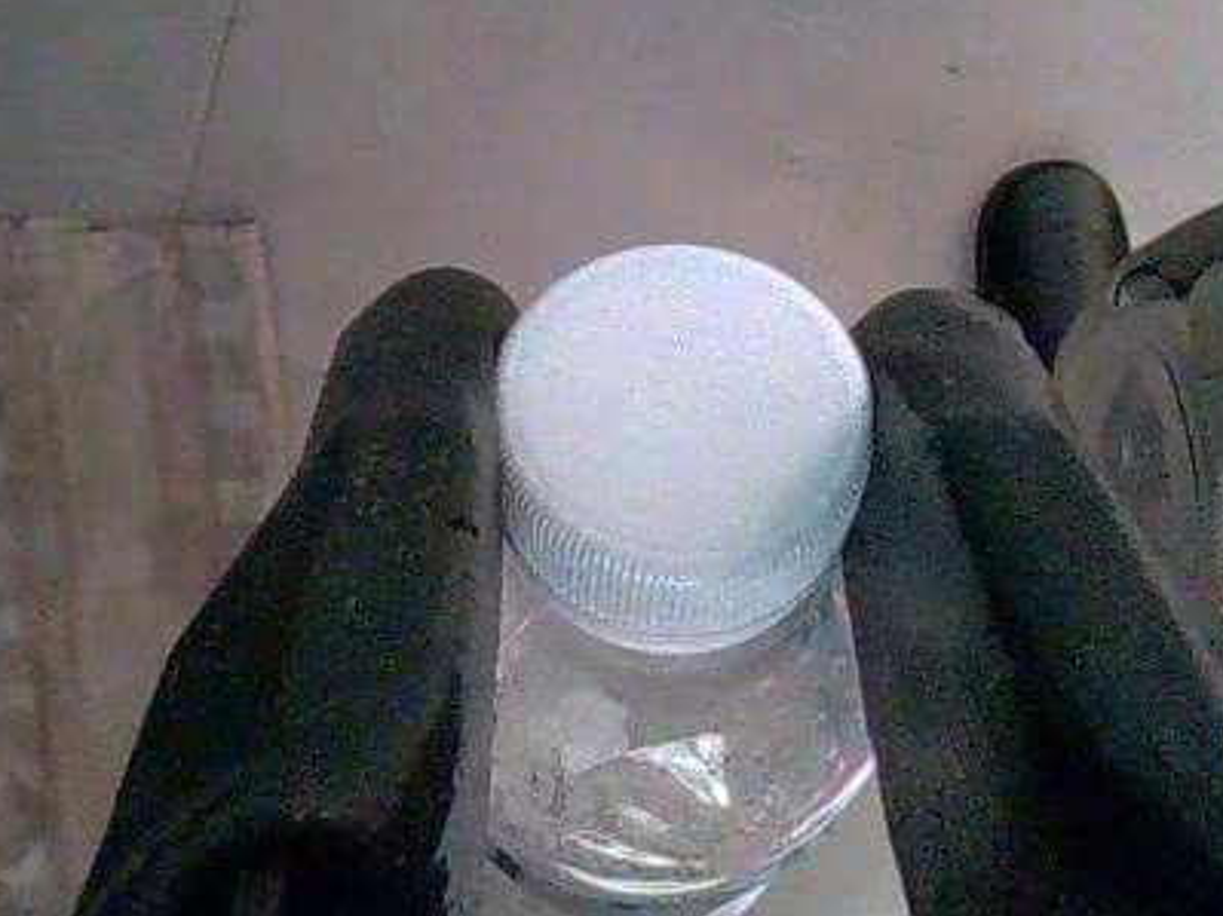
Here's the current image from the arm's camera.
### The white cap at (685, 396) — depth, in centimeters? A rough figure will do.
8 cm

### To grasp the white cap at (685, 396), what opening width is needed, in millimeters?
25 mm

